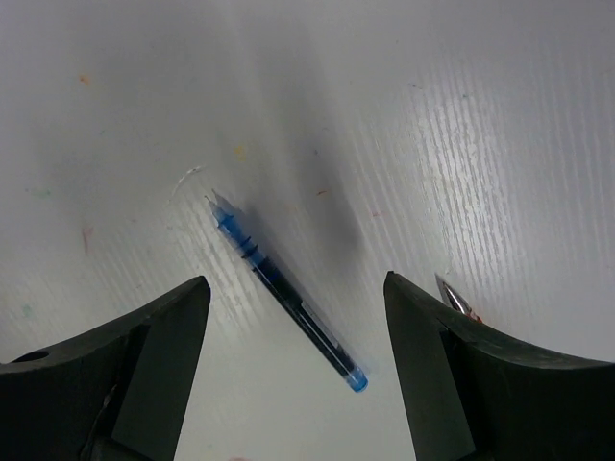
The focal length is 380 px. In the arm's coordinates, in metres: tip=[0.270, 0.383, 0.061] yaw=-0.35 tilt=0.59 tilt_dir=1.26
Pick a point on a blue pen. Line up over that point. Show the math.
Blue pen: at (261, 264)
Where the gripper would land: (300, 255)
Offset right in the image ≈ -0.018 m
Offset up in the image ≈ -0.002 m
Image right, in the arm's axes = (cos(yaw), sin(yaw)) = (cos(-0.35), sin(-0.35)) = (0.939, -0.343)
Image up, in the arm's axes = (-sin(yaw), cos(yaw)) = (0.343, 0.939)
Move = offset right * image right + offset up * image up = -0.018 * (0.939, -0.343) + (-0.002) * (0.343, 0.939) = (-0.018, 0.004) m
Goal = tip + move = (0.270, 0.383) + (-0.018, 0.004) = (0.252, 0.387) m
Distance to move = sqrt((-0.018)^2 + 0.004^2) = 0.018 m
Lined up already (within 0.02 m)? 0.018 < 0.02, so yes
